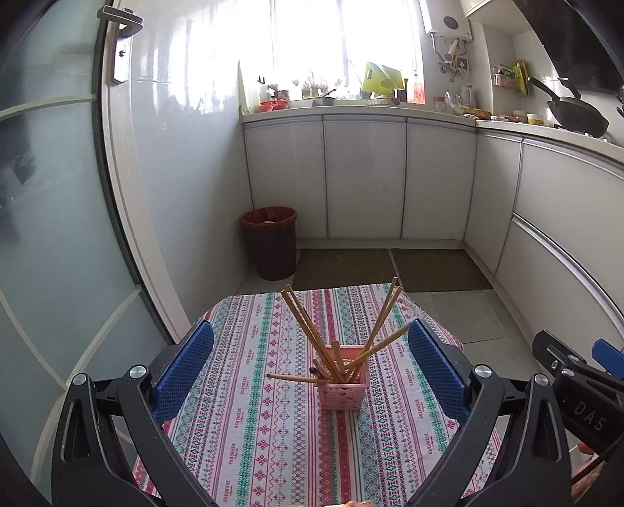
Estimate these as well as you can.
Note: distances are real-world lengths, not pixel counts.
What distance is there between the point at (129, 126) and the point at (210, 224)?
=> 551 mm
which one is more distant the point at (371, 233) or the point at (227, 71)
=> the point at (371, 233)
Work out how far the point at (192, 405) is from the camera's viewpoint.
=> 337 mm
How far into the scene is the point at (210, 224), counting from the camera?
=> 826 mm
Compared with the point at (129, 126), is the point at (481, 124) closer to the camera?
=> no
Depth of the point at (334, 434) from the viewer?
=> 300 mm
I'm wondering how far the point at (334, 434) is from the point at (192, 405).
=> 257 mm
